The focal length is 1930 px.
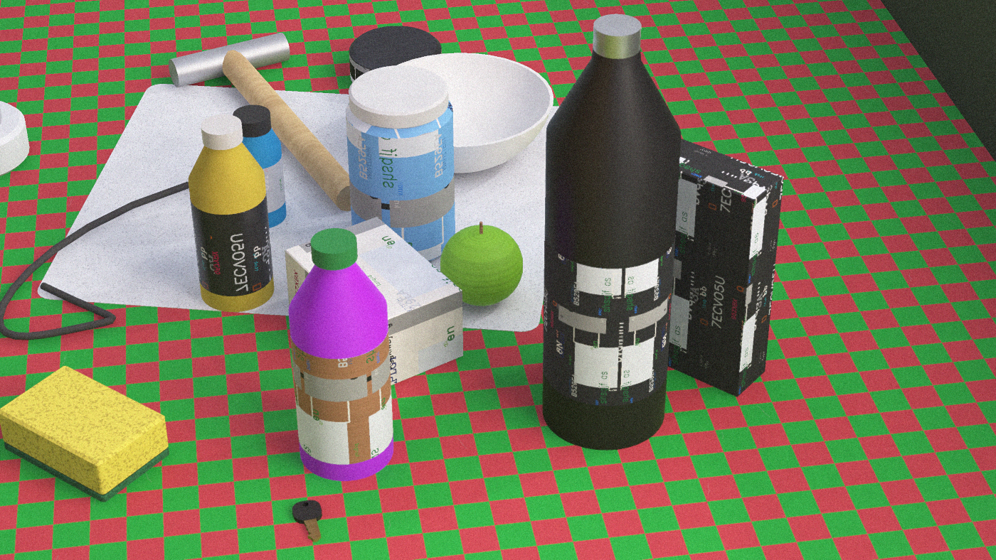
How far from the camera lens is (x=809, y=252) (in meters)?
1.553

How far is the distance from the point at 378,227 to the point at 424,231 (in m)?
0.055

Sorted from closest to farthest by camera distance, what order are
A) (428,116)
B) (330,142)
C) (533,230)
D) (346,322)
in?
1. (346,322)
2. (428,116)
3. (533,230)
4. (330,142)

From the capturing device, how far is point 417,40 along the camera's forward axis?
1.776m

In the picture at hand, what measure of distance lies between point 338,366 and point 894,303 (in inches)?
18.59

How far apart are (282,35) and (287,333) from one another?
43.4 centimetres

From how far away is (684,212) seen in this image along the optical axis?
134.7cm

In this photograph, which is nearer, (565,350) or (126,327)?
(565,350)

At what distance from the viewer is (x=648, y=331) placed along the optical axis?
1303mm

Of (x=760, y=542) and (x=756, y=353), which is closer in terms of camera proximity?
(x=760, y=542)

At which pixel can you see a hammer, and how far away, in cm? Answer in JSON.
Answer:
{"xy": [262, 93], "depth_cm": 171.7}

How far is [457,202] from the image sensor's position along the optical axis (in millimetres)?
1615

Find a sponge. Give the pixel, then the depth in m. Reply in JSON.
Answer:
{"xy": [84, 433], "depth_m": 1.314}

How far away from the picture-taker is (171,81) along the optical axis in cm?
178.7

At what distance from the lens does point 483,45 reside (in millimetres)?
1843

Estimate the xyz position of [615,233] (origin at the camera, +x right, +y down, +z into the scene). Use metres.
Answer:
(0.076, -0.030, 1.247)

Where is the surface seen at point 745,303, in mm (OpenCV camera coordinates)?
(173, 17, 1351)

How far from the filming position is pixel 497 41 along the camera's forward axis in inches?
72.79

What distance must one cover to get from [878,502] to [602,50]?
36.6cm
